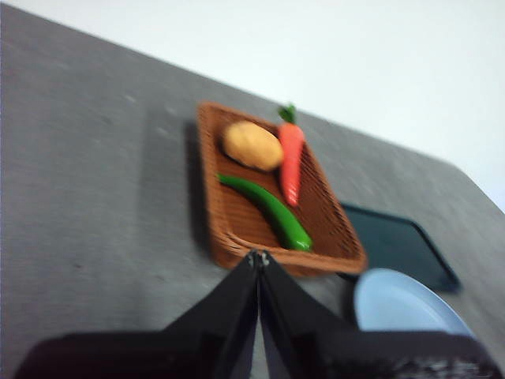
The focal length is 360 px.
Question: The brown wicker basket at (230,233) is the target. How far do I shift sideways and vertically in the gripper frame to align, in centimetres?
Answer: Left: 2.7 cm and down: 8.3 cm

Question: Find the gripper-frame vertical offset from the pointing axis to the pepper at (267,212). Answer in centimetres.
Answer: Down: 11.4 cm

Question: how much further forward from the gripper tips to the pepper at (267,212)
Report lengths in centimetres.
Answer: Roughly 31.1 cm

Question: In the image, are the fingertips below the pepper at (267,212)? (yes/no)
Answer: Yes

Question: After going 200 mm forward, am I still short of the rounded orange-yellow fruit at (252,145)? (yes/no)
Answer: Yes

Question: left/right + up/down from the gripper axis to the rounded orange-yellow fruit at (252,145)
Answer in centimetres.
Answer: Left: 0.9 cm and down: 4.7 cm

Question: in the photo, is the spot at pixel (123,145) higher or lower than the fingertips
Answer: Higher

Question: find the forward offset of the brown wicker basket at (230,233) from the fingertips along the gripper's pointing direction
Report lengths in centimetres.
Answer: Roughly 19.2 cm

